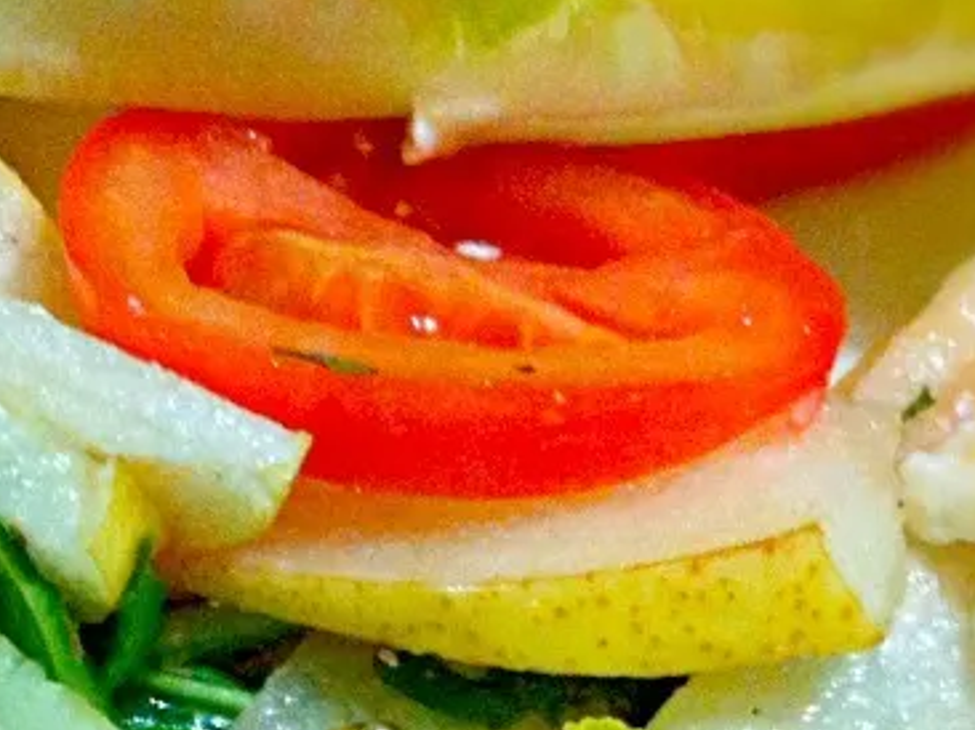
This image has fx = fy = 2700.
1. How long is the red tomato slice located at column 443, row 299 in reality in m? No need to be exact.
Approximately 0.05 m
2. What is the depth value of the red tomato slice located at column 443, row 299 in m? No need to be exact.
Approximately 0.19 m
